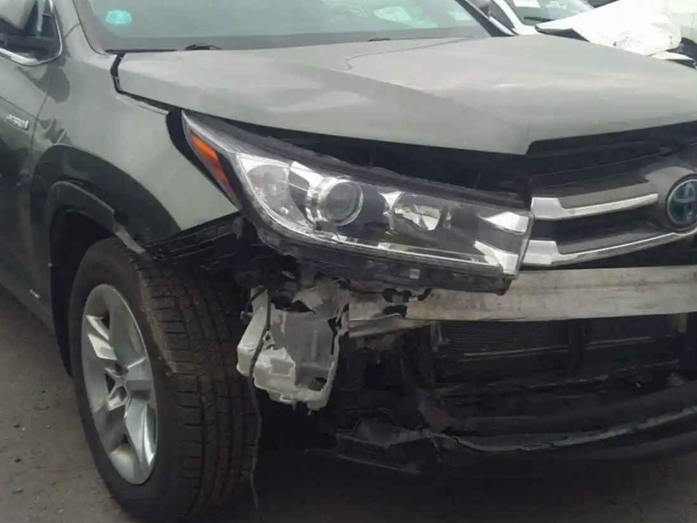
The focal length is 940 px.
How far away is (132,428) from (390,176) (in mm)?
1147

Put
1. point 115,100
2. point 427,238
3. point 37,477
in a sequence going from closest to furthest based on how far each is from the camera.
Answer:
point 427,238 < point 115,100 < point 37,477

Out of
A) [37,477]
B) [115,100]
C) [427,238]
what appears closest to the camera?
[427,238]

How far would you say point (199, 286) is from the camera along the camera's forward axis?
2.44 m

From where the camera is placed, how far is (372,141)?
2.14 metres

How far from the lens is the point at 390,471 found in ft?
7.46

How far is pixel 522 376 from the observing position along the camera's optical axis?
250 cm

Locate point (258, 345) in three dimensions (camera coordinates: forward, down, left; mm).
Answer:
(2208, 199, 213)

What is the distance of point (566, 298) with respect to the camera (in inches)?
90.9

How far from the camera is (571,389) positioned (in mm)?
2518

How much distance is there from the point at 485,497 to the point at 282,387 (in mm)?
1028

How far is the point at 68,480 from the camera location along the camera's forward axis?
3.08 meters

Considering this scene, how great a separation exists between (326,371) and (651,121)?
1.05 meters

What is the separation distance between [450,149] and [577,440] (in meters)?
0.78

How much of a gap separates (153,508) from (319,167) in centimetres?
114

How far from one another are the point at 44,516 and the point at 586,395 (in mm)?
1665

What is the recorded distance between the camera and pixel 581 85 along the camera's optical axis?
252cm

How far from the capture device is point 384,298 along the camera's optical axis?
2.17m

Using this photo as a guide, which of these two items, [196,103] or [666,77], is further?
[666,77]

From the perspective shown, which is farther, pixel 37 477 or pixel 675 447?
pixel 37 477

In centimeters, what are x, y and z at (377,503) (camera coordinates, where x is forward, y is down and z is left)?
(289, 74, -9)

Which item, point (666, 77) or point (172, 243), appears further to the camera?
point (666, 77)

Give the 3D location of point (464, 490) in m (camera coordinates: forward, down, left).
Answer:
(2.94, 0.71, -0.36)
